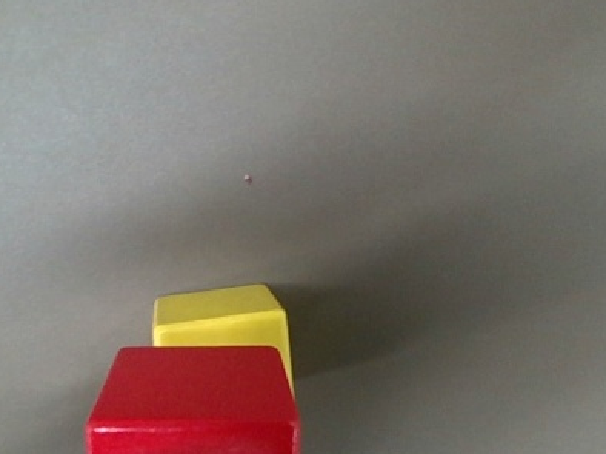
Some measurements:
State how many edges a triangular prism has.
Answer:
Nine edges
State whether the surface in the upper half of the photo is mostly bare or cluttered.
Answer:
Mostly bare
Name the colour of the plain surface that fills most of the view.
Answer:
The surface is grey.
Given pixel x=369, y=17 and the yellow cube located at x=222, y=330, return the one closer to the camera.
Answer:
The yellow cube located at x=222, y=330 is in front.
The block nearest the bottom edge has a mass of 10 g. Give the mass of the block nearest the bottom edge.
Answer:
The block nearest the bottom edge has a mass of 10 g.
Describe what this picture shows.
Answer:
A red block is in front of a partly hidden yellow block, against a plain grey surface.
